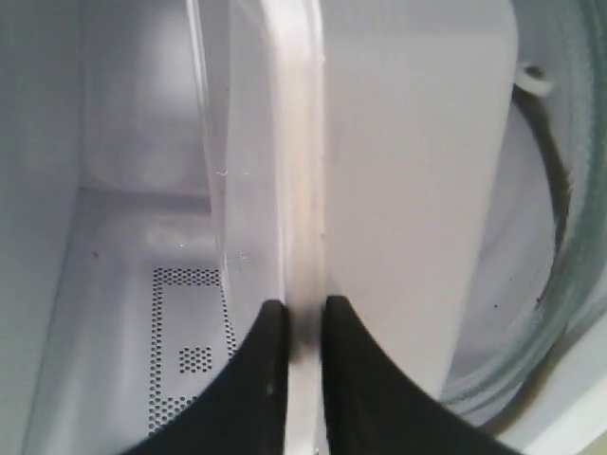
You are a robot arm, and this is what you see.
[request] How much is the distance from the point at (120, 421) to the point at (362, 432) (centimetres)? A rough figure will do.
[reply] roughly 23 centimetres
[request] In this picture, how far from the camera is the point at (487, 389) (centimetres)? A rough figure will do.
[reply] roughly 18 centimetres
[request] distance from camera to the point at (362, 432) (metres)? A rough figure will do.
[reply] roughly 0.06 metres
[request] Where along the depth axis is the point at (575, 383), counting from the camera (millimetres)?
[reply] roughly 137 millimetres
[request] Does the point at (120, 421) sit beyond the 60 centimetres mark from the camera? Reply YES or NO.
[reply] NO
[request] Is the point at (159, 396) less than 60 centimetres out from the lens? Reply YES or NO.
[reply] YES
